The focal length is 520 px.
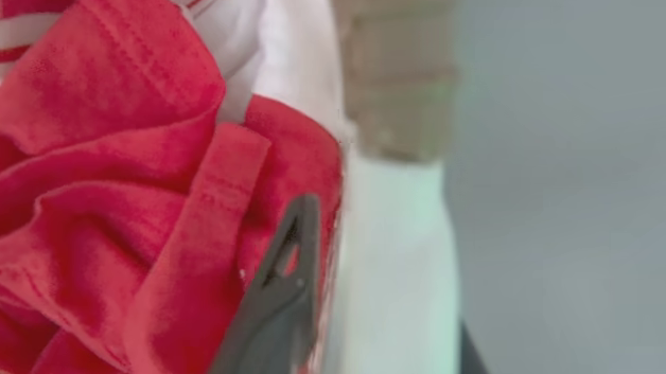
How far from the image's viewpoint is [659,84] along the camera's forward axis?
0.194m

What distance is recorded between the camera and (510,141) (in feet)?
0.683

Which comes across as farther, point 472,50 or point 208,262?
point 472,50

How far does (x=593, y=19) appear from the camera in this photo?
0.623ft

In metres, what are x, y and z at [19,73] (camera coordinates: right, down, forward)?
(-0.087, -0.032, 0.144)

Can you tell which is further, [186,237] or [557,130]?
[557,130]

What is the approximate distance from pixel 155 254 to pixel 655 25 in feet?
0.620

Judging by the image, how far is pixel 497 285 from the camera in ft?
0.743

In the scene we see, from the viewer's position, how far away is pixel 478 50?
7.80 inches

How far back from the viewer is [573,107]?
0.201 meters

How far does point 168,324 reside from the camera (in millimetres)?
128

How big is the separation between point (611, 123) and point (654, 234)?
2.04 inches

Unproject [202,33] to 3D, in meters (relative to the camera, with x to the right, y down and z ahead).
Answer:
(-0.042, -0.049, 0.166)

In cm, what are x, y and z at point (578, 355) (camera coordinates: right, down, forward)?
(10.9, 7.5, 23.1)

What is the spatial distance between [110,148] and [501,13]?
144 millimetres

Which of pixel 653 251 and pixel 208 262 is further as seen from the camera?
pixel 653 251

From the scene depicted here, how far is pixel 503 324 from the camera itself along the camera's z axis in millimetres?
231

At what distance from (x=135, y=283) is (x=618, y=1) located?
0.617 feet

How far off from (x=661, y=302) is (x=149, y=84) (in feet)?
0.720

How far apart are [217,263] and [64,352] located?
6.8cm

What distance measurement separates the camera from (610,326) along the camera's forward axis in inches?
8.90
